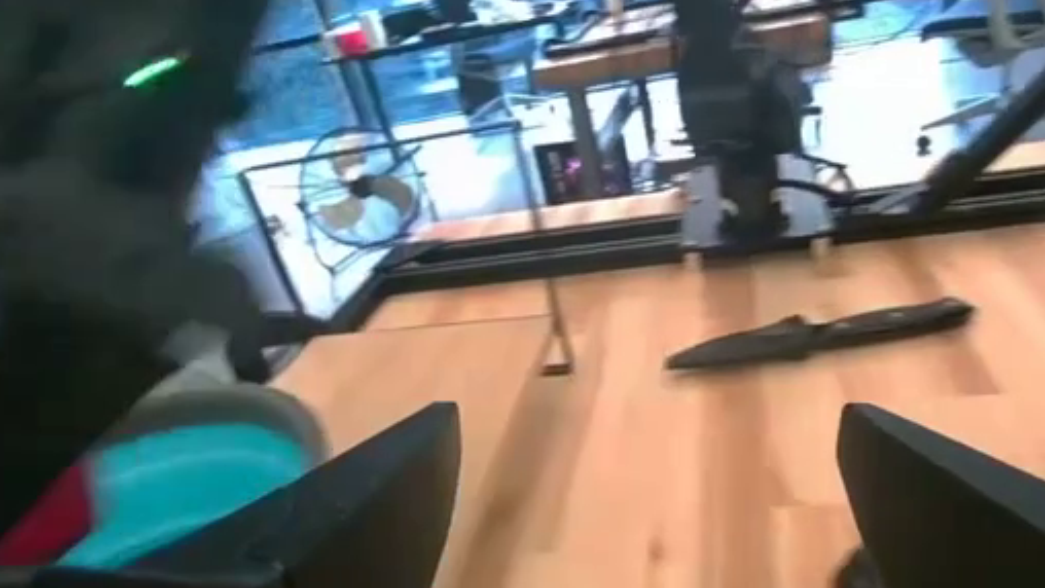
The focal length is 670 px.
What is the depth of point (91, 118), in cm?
16.6
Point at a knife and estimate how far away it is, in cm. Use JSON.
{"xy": [790, 340], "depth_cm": 44.3}
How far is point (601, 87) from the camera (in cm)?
189.7
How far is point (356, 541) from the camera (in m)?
0.069
